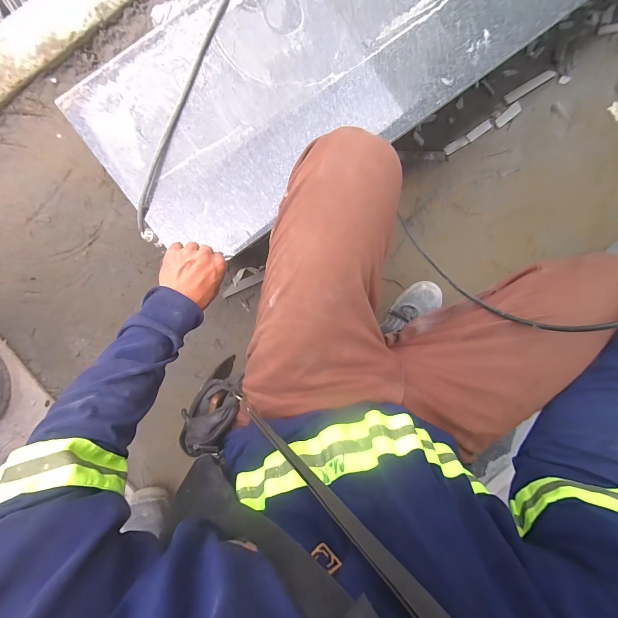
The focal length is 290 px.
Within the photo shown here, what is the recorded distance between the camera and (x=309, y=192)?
11.71 inches

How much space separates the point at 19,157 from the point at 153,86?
463 mm

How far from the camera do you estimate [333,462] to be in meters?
0.298

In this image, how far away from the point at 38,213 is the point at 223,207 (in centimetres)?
53.1

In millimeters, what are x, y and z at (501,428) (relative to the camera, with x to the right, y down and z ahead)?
(249, 155, 375)

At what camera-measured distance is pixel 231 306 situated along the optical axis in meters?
0.737

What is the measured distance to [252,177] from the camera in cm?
52.9

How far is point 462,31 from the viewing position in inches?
21.06

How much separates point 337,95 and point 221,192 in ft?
0.908

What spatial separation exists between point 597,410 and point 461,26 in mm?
673

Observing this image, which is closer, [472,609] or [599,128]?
[472,609]

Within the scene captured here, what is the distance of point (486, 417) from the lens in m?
0.374

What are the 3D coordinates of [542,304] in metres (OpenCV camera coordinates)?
(0.293, -0.005, 0.362)

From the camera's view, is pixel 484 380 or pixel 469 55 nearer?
pixel 484 380

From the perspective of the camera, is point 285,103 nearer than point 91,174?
Yes

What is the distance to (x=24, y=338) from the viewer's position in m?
0.711

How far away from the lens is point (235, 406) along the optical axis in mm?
415

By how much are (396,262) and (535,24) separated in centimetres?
50.2

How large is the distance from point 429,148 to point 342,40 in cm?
34.1

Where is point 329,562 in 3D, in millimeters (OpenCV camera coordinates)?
(15, 189, 216)

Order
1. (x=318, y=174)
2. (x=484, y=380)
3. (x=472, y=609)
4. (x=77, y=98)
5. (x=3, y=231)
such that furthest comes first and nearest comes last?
(x=3, y=231), (x=77, y=98), (x=484, y=380), (x=318, y=174), (x=472, y=609)

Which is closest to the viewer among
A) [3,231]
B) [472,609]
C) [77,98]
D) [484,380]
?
[472,609]

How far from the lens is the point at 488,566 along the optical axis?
0.192m
